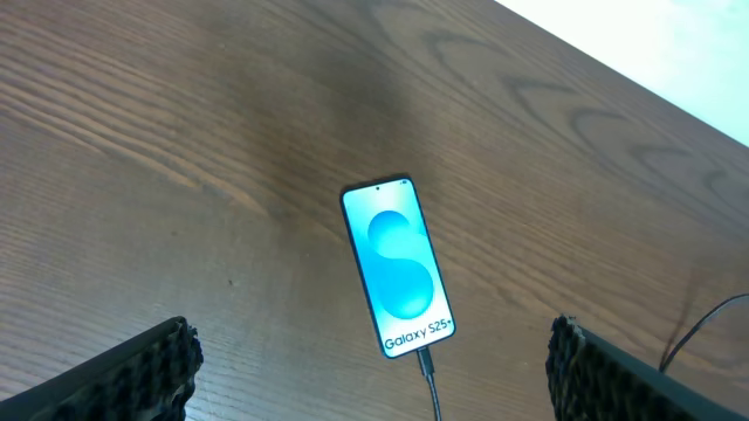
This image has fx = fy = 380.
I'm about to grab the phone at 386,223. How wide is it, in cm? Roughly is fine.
approx. 7 cm
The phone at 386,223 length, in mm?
approx. 160 mm
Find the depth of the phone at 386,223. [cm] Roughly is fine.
approx. 36 cm
